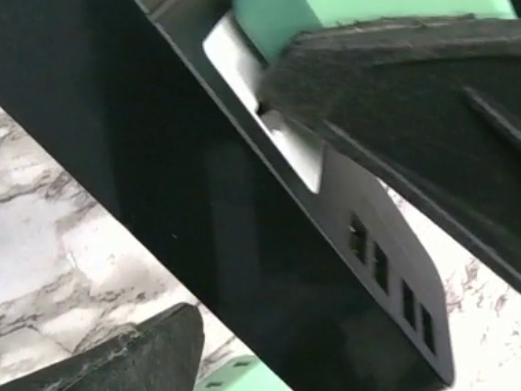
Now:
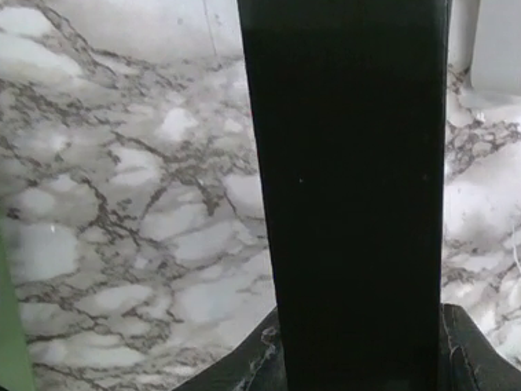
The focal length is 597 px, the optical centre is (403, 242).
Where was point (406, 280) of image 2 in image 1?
moved
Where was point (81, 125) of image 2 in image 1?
out of view
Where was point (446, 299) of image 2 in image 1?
[113, 368]
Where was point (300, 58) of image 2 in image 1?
moved
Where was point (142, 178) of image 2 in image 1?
out of view
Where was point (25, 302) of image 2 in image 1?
out of view
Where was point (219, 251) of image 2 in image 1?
out of view
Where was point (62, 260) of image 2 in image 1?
out of view
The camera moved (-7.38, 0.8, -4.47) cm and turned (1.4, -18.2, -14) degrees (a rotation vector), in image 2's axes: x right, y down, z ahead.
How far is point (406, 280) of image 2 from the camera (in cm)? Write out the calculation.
In image 1: it moved, so can't triangulate
Depth by eye: about 11.5 cm
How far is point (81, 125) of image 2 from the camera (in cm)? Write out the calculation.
In image 1: out of view, so can't triangulate
Depth by eye: about 22.1 cm
